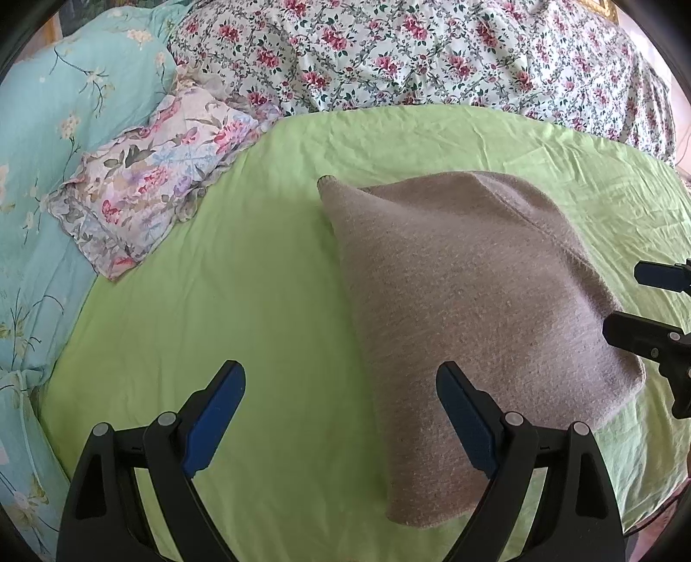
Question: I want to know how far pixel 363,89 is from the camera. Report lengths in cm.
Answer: ~42.6 cm.

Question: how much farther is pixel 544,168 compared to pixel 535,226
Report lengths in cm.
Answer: ~12.6 cm.

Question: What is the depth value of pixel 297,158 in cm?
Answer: ~38.8 cm.

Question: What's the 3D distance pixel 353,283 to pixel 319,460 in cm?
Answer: ~13.2 cm.

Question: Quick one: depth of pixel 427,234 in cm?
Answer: ~18.8 cm.

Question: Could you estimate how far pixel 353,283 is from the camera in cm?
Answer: ~18.8 cm.

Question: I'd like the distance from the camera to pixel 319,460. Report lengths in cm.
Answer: ~16.4 cm.

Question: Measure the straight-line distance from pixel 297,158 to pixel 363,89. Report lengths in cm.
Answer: ~23.0 cm.

